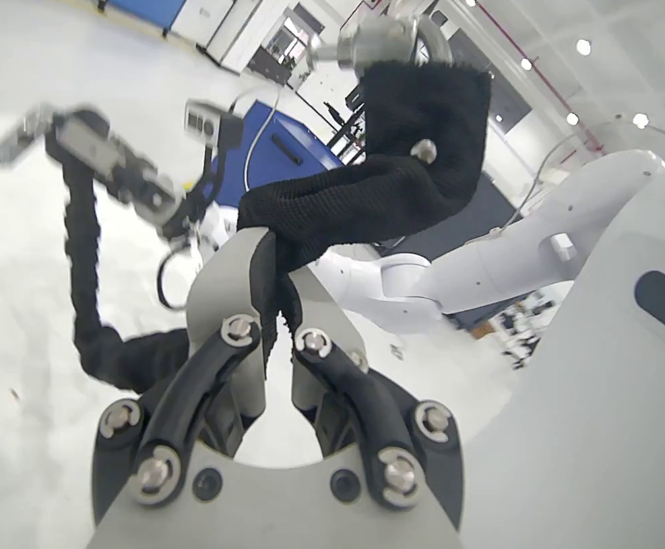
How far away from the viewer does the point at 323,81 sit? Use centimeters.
615.1
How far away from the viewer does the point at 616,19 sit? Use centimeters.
464.0
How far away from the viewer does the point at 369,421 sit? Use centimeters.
7.4
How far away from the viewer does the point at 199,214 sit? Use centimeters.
33.7
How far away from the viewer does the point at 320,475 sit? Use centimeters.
6.7
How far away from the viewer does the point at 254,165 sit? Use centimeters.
111.1
